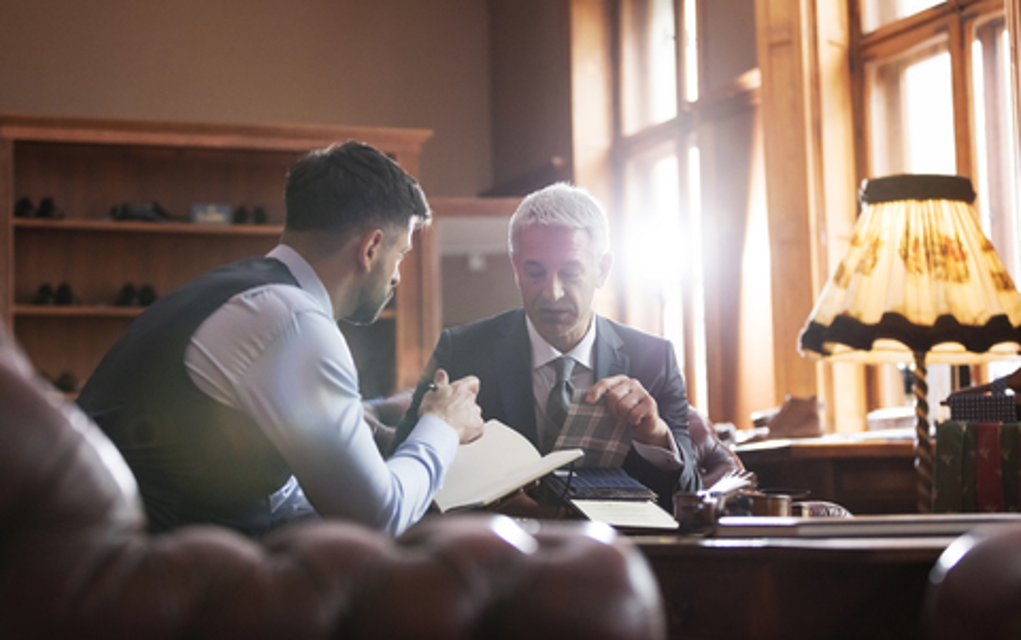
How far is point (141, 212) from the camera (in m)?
5.953
